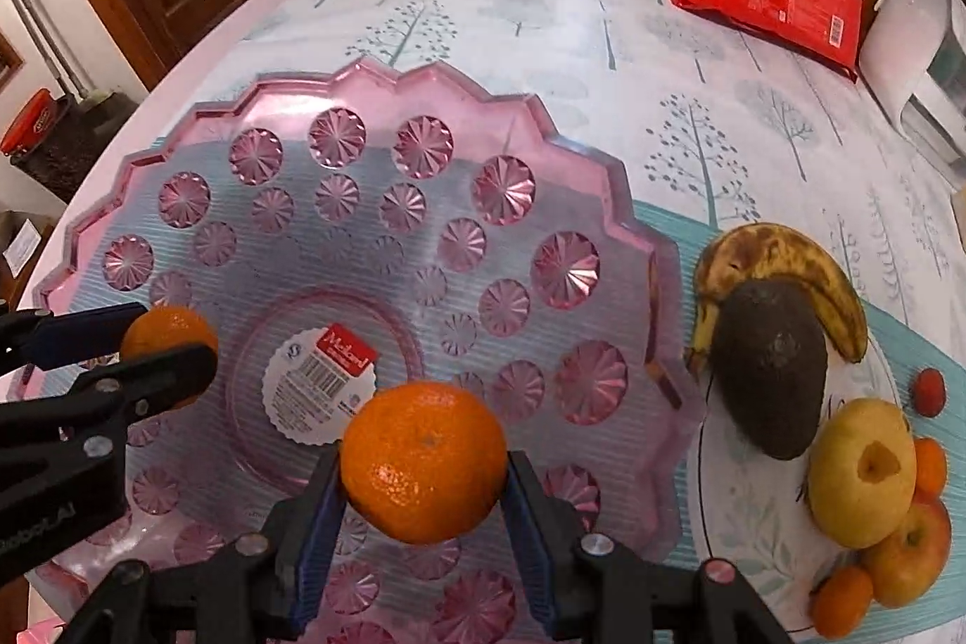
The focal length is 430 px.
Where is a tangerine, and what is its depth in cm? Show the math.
Position in the image: (422, 457)
Edges: (340, 462), (506, 462)
Size in pixels = 506 - 340 = 166 px
Real size ≈ 4.3 cm
Distance from the camera = focal length × real size / size in pixels = 430 × 4.3 / 166 = 11.1 cm
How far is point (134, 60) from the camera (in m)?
0.762
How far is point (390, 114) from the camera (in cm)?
17.5
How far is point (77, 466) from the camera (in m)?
0.065
